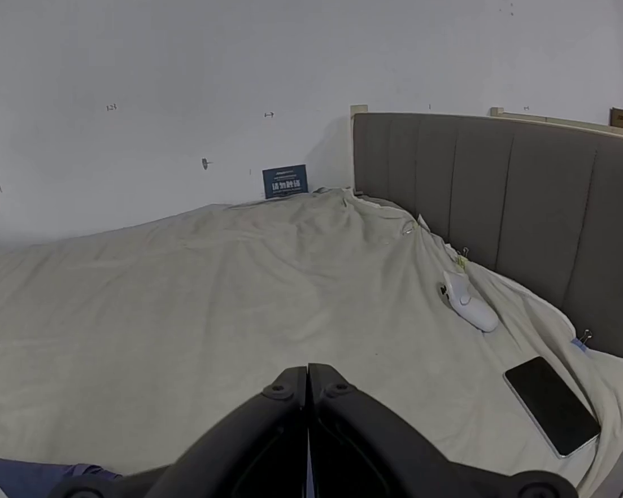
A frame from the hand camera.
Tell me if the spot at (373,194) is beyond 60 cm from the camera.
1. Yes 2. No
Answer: 1
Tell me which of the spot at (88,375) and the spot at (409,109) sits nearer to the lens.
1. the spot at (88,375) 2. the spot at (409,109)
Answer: 1
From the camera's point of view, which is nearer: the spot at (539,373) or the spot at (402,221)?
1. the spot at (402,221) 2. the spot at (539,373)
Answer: 2
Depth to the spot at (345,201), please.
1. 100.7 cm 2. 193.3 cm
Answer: 1
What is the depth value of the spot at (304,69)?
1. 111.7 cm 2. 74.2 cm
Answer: 1
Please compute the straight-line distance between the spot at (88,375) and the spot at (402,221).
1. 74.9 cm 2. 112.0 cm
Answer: 1
